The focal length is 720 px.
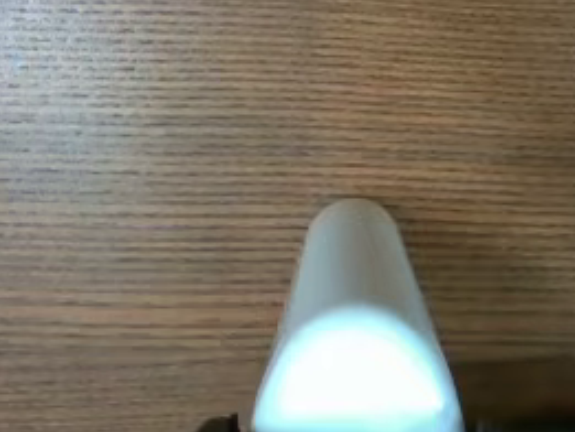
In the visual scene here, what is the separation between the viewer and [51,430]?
0.197 metres

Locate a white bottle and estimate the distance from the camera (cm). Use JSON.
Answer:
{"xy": [351, 351], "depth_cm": 8.8}

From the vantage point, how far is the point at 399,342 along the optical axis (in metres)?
0.089

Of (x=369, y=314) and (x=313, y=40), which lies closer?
(x=369, y=314)

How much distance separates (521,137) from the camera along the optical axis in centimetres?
17.6

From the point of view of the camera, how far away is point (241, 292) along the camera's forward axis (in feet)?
0.614

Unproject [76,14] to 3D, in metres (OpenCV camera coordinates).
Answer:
(-0.050, -0.048, 0.176)

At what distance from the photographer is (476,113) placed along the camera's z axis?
0.175 metres

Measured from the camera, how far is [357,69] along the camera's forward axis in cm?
17.4

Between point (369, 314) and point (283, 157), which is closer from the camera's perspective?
point (369, 314)

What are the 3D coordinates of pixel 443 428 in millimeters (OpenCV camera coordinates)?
(19, 26, 87)

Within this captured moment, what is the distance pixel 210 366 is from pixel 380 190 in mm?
64

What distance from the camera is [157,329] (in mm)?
190

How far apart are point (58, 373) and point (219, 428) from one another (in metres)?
0.117

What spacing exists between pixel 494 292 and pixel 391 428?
0.353ft

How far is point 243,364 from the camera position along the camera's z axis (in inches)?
7.52

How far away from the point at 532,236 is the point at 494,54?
1.89 inches

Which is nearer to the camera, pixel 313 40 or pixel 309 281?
pixel 309 281
